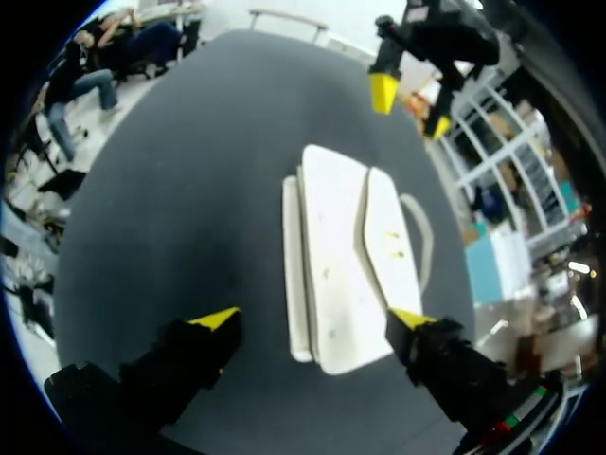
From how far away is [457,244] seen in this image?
0.359 m

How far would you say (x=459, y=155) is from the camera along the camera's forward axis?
2.545 metres

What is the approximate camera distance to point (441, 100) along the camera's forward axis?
174 millimetres

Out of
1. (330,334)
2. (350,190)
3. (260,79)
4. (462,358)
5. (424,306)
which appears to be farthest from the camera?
(260,79)

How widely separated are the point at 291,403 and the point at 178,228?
204mm

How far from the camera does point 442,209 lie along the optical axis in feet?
1.236

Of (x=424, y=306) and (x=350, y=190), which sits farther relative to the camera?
(x=424, y=306)

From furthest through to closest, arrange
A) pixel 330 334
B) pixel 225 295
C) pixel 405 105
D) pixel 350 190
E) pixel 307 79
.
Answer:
pixel 405 105 > pixel 307 79 > pixel 350 190 > pixel 225 295 > pixel 330 334

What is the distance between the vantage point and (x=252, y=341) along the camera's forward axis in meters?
0.159

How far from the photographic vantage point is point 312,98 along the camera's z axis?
1.119ft

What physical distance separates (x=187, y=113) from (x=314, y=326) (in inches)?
12.72

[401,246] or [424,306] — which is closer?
[401,246]

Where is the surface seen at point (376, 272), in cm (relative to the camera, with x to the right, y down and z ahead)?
(5.4, 3.1, 16.5)

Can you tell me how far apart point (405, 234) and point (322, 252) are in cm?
11.2

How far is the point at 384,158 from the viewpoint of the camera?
0.347m

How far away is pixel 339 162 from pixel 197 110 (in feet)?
0.770

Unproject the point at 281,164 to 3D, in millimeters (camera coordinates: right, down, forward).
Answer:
(-40, -91, 244)

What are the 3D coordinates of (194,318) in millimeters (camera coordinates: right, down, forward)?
(-105, 72, 145)

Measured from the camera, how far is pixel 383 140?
377mm

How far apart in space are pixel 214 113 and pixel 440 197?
0.478 m

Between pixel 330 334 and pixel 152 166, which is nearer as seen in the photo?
pixel 330 334

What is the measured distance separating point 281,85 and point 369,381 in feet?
1.674

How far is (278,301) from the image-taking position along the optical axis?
0.600 feet
